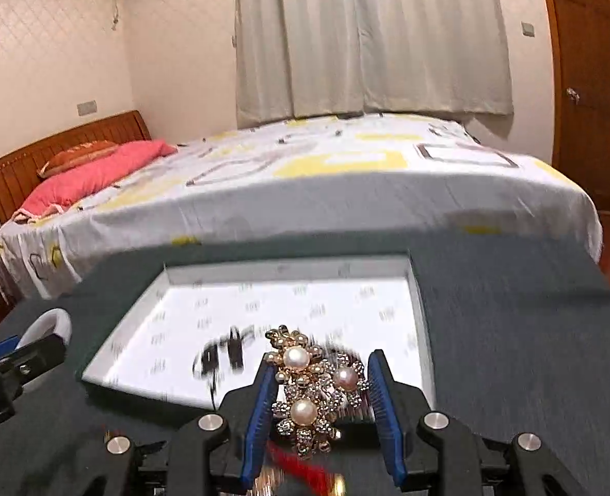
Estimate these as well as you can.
Input: Work out how far the surface at (334,20) is from the camera's viewpoint.
(a) 1.5 meters
(b) 0.7 meters
(c) 3.2 meters
Output: a
Input: How far is the surface at (392,42) from where the picture was taken?
(a) 1.5 meters
(b) 0.6 meters
(c) 2.4 meters
(d) 0.9 meters
Output: a
Input: Give me the range from the camera to the surface at (240,88).
(a) 1.0 meters
(b) 1.8 meters
(c) 0.6 meters
Output: b
Input: Tell me the distance from the viewpoint to the surface at (111,416).
(a) 0.1 meters
(b) 0.2 meters
(c) 0.4 meters
(d) 0.8 meters
Output: b
Input: how far away is the surface at (551,138) from the camera in this shot
(a) 2.6 meters
(b) 1.5 meters
(c) 7.9 meters
(d) 4.6 meters
Output: b
